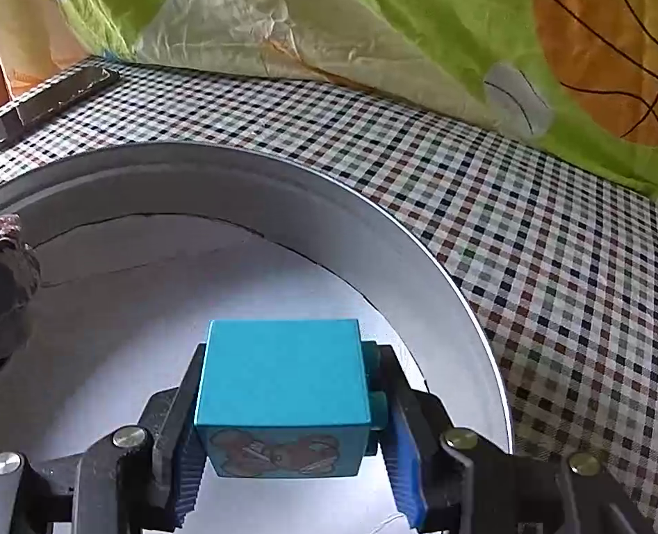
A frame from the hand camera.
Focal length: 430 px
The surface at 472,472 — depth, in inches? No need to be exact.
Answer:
The depth is 3in.
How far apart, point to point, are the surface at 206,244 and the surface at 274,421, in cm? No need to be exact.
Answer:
I'd say 16cm.
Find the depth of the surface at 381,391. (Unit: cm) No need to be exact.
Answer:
10cm from the camera.
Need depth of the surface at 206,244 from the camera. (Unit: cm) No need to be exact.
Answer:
Its depth is about 23cm.
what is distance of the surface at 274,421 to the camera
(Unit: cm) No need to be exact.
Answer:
It's roughly 8cm from the lens.
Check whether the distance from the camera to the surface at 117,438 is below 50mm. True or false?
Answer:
False
